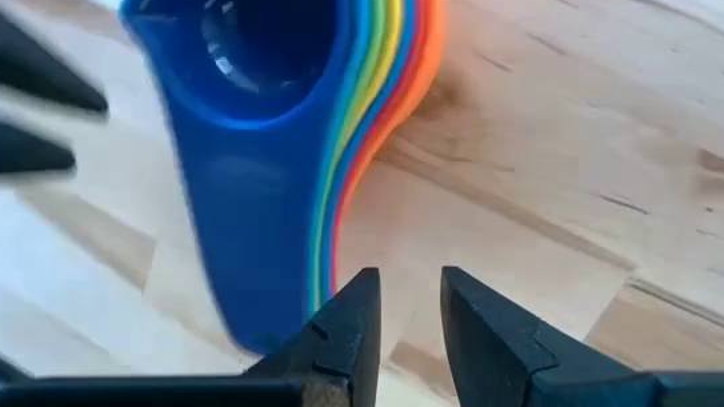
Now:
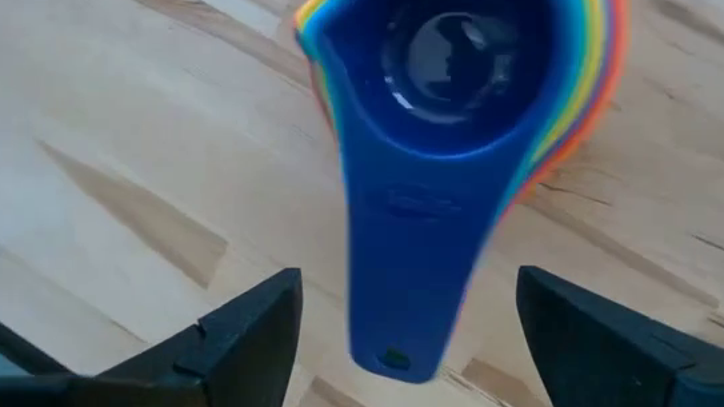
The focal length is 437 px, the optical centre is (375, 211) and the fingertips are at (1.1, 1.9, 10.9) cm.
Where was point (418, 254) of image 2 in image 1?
[261, 229]
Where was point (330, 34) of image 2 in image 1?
[137, 15]
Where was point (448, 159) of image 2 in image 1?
[259, 126]
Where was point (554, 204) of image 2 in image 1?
[458, 177]
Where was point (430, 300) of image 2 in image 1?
[285, 276]
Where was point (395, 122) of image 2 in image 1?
[215, 94]
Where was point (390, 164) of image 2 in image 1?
[213, 138]
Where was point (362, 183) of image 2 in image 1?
[194, 160]
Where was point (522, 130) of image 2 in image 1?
[320, 90]
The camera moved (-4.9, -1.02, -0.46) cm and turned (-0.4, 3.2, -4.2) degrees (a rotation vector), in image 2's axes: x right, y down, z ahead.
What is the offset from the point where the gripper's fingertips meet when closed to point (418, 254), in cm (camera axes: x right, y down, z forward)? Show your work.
Same point in image 1: (261, 229)
Lens distortion: small
Without the rotation = (261, 229) rotated by (0.4, -3.2, 4.2) degrees = (234, 217)
Disparity in x = 234 - 418 = -184 px
Pixels from centre = 234 - 375 = -141 px
Depth = (focal length * move right - pixels from centre * move ahead) / disparity = (437 * (-4.9) - (-141) * (-0.46)) / (-184) = (-2141.3 - 64.86) / (-184) = -2206.16 / (-184) = 12.0 cm
Right of the camera = (x - centre x) * depth / focal length = (418 - 375) * 12.0 / 437 = 1.2 cm
Down from the camera = (y - centre y) * depth / focal length = (254 - 211) * 12.0 / 437 = 1.2 cm
Offset = (right, down, depth) - fingertips = (1.2, 1.2, 12.0) - (1.1, 1.9, 10.9) = (0.1, -0.7, 1.1) cm
Between the fingers? maybe
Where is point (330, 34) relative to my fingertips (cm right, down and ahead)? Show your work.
Same point in image 1: (137, 15)
Lens distortion: small
Without the rotation = (137, 15) rotated by (0.4, -3.2, 4.2) degrees = (119, -13)
Disparity in x = 119 - 330 = -211 px
Pixels from centre = 119 - 375 = -256 px
Depth = (focal length * move right - pixels from centre * move ahead) / disparity = (437 * (-4.9) - (-256) * (-0.46)) / (-211) = (-2141.3 - 117.76) / (-211) = -2259.06 / (-211) = 10.7 cm
Right of the camera = (x - centre x) * depth / focal length = (330 - 375) * 10.7 / 437 = -1.1 cm
Down from the camera = (y - centre y) * depth / focal length = (34 - 211) * 10.7 / 437 = -4.3 cm
Offset = (right, down, depth) - fingertips = (-1.1, -4.3, 10.7) - (1.1, 1.9, 10.9) = (-2.2, -6.2, -0.2) cm
Between the fingers? no
